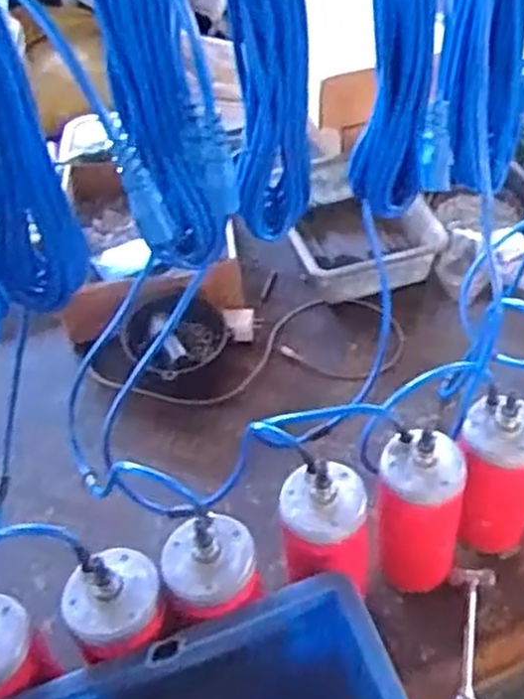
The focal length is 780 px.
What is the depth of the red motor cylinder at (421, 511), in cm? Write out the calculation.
Edge pixels: (423, 429), (417, 593)
Actual span ~ 15.7 cm
Span in the image = sqrt((423 - 417)**2 + (593 - 429)**2) = 164 px
Depth = focal length * actual span / span in the image = 780 * 15.7 / 164 = 74.7 cm
